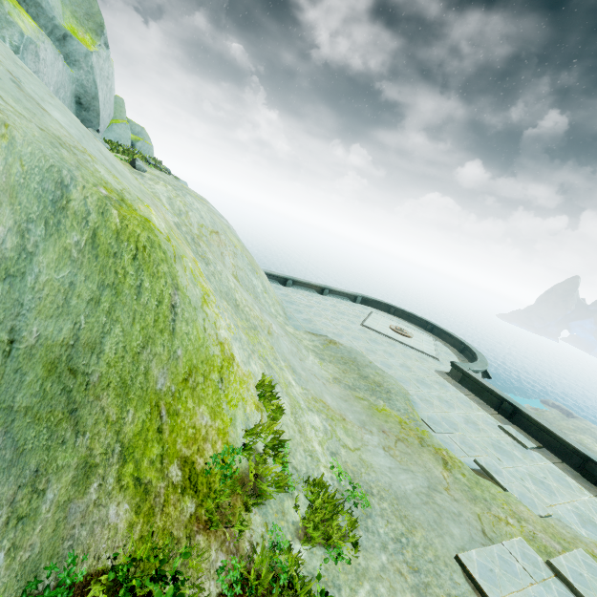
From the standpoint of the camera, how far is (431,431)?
38.2ft

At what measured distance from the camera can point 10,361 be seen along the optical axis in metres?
3.23

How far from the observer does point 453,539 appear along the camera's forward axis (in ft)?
22.1

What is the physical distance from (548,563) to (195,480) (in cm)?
811

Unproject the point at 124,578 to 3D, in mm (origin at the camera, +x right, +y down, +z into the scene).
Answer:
(-1796, 2894, 3142)

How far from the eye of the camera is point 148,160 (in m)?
16.2

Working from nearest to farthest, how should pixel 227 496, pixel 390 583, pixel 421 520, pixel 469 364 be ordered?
pixel 227 496, pixel 390 583, pixel 421 520, pixel 469 364

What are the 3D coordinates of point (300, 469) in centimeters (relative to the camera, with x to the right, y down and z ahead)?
(4, 357, 637)

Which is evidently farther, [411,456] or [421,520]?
[411,456]

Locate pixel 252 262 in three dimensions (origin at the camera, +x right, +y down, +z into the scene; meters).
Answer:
(-2.70, -2.14, 18.06)

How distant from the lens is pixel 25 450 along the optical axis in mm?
3249

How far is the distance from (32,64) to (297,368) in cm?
1410

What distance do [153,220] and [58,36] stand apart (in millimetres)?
14992

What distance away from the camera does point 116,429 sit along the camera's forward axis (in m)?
3.73

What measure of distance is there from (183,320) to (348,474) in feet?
17.7

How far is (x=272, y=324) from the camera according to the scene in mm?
11101

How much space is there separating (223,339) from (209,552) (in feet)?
10.2

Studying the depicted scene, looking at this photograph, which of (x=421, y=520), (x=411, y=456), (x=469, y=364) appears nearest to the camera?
(x=421, y=520)

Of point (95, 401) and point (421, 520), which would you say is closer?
point (95, 401)

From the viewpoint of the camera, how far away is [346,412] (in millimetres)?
9747

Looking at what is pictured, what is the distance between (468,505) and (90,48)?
73.9ft

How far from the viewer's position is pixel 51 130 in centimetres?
397

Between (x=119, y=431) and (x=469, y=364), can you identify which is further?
(x=469, y=364)
